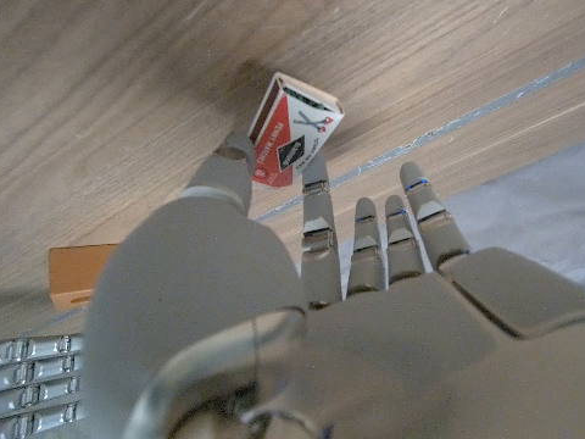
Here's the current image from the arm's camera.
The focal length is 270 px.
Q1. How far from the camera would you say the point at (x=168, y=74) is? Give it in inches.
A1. Its depth is about 5.3 in.

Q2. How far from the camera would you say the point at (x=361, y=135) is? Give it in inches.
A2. Its depth is about 8.6 in.

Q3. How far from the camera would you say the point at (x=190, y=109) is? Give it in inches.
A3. Its depth is about 6.1 in.

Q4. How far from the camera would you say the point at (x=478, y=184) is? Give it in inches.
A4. Its depth is about 17.3 in.

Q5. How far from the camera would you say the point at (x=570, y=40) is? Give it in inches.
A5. Its depth is about 7.1 in.

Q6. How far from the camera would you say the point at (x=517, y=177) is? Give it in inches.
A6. Its depth is about 16.7 in.

